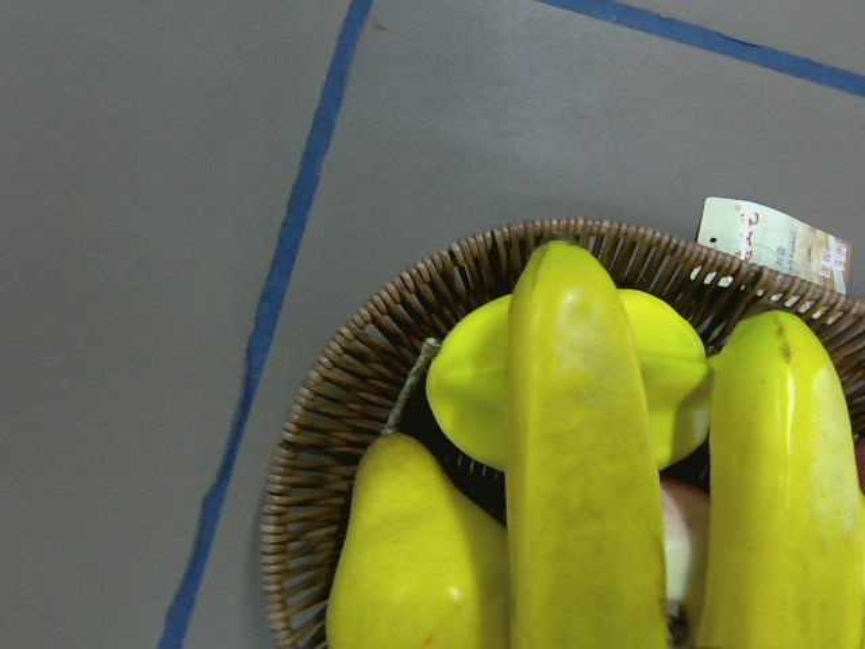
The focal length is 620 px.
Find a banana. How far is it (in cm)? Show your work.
Position in the image: (584, 487)
Endpoints: (508, 448), (650, 443)
Apparent size = sqrt((650 - 508)**2 + (448 - 443)**2) = 142 px
Physical size ~ 3.7 cm
Distance = focal length * physical size / apparent size = 620 * 3.7 / 142 = 16.2 cm
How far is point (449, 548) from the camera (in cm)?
19.3
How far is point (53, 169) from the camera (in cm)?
26.8
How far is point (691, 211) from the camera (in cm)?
28.3
